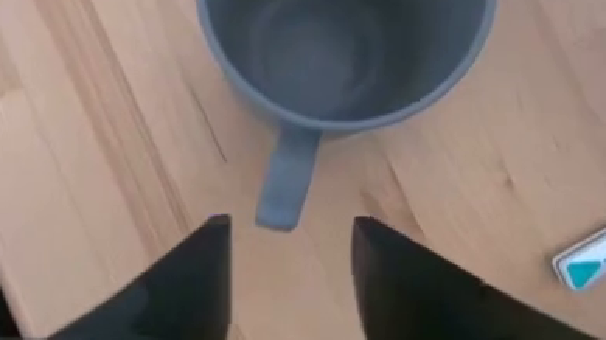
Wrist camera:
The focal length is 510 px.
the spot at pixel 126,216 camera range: 22 centimetres.
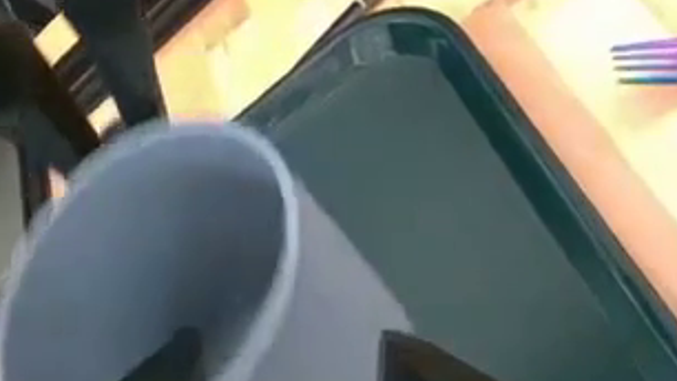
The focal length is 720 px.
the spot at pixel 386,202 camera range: 42 centimetres.
